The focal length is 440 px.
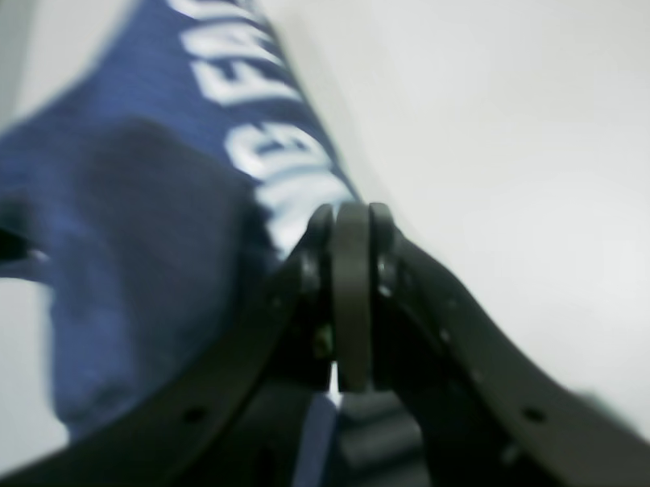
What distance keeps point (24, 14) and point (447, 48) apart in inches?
14.24

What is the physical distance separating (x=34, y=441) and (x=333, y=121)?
247mm

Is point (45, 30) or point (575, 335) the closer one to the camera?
point (575, 335)

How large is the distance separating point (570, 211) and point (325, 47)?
0.136 m

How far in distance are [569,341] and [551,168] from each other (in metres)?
0.059

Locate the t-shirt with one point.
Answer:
(138, 210)

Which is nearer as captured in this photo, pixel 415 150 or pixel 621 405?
pixel 621 405

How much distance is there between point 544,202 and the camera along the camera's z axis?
0.144m

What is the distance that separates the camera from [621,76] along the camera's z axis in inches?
5.45

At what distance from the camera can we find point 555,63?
0.497ft

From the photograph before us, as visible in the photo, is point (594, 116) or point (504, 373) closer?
point (504, 373)

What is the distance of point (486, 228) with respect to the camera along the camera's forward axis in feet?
0.502

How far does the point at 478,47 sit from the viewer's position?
0.169 meters

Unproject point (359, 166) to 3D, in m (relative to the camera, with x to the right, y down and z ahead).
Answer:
(0.015, -0.033, 0.188)

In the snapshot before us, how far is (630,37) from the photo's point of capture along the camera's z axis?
139mm

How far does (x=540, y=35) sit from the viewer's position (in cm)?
15.7

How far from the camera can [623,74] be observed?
0.138 m

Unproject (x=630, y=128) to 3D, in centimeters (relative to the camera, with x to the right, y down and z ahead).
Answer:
(10.0, -3.8, 13.4)
